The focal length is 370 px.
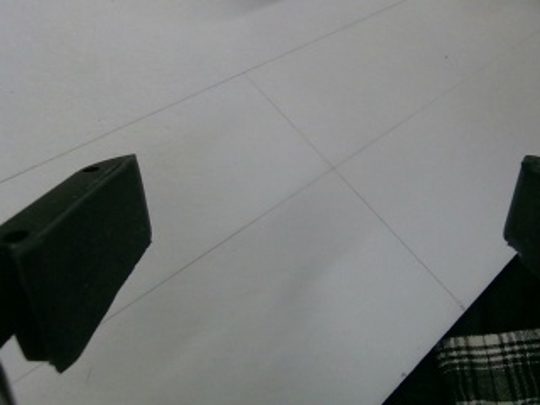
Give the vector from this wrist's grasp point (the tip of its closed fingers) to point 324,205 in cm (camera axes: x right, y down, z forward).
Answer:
(1.7, 0.6, 10.4)

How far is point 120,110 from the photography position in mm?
228

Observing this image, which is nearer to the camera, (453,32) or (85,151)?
(85,151)

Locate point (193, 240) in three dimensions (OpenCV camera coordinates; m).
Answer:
(-0.039, 0.020, 0.194)

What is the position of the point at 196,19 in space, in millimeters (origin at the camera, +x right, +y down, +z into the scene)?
(-53, -133, 271)

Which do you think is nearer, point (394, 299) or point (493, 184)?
point (394, 299)

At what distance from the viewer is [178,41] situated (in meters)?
0.259

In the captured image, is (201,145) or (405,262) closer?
(405,262)

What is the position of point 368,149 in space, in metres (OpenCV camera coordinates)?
(0.064, -0.034, 0.231)

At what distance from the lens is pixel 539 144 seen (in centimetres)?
24.8

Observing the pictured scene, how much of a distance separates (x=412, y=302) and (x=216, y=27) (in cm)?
22.8

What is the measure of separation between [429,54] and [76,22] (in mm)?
257

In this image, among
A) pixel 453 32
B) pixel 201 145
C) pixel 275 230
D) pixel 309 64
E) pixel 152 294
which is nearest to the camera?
pixel 152 294

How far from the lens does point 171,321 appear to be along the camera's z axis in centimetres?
17.5

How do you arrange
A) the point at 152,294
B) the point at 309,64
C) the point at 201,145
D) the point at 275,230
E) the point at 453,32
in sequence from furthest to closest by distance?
the point at 453,32 > the point at 309,64 > the point at 201,145 > the point at 275,230 > the point at 152,294

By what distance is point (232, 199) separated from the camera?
207 mm

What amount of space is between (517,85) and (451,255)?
6.75 inches

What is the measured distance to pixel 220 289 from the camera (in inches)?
7.22

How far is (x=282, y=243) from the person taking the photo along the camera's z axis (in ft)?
0.647

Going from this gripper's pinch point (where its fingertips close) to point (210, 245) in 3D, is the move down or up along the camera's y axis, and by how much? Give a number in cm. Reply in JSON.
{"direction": "down", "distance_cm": 2.7}

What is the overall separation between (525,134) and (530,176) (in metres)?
0.222

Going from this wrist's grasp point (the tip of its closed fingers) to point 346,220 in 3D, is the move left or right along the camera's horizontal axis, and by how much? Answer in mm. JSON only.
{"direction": "right", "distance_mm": 29}

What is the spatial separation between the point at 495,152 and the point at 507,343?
126mm

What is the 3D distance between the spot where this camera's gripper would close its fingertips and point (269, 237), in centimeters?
9.6

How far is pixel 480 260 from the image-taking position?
0.203 metres

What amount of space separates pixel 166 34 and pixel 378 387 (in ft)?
0.839

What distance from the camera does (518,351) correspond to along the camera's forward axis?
21.0 centimetres
